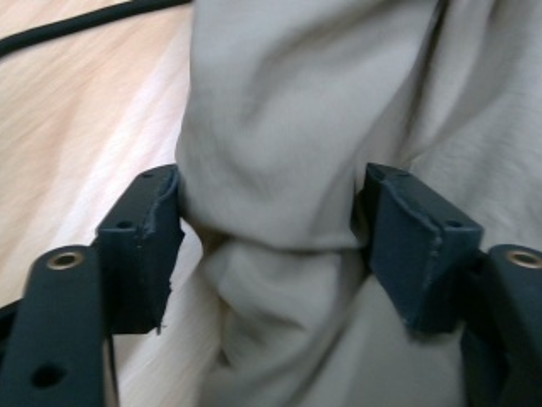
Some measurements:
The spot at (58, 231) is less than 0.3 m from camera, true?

yes

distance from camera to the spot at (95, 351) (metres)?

0.051

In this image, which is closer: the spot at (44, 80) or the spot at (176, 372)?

spot at (176, 372)

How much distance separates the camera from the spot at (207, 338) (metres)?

0.106

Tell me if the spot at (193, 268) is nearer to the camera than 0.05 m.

no

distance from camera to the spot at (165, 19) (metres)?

0.161

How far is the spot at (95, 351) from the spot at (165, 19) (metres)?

0.153

